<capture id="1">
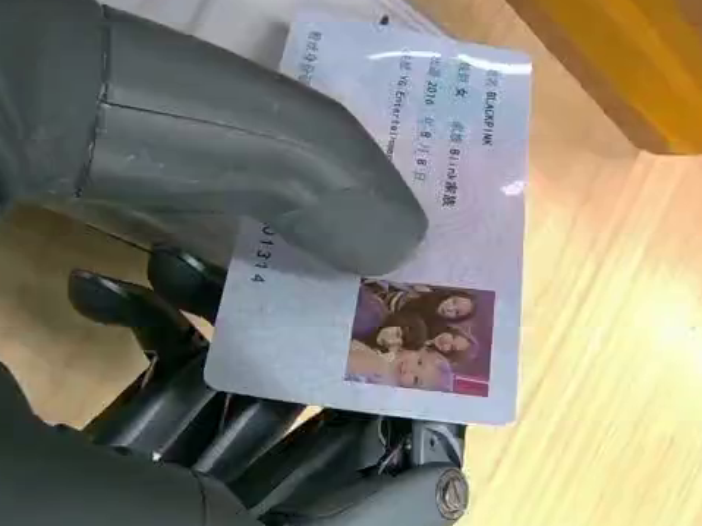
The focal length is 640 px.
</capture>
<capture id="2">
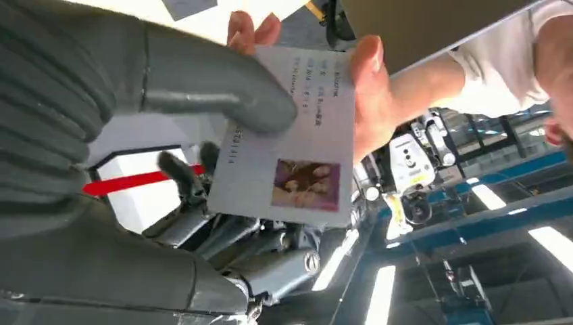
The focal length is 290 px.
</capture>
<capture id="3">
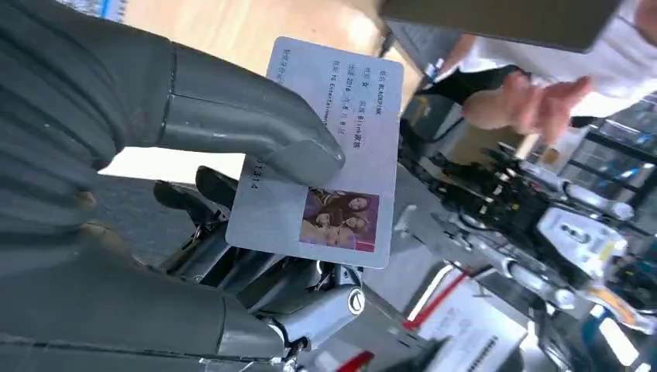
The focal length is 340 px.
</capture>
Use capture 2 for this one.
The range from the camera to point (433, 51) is 0.23 meters.
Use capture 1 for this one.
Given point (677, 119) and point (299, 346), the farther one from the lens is point (677, 119).
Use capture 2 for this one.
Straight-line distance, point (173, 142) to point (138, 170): 0.40 meters.
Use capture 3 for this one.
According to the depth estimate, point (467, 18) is 0.35 meters from the camera.
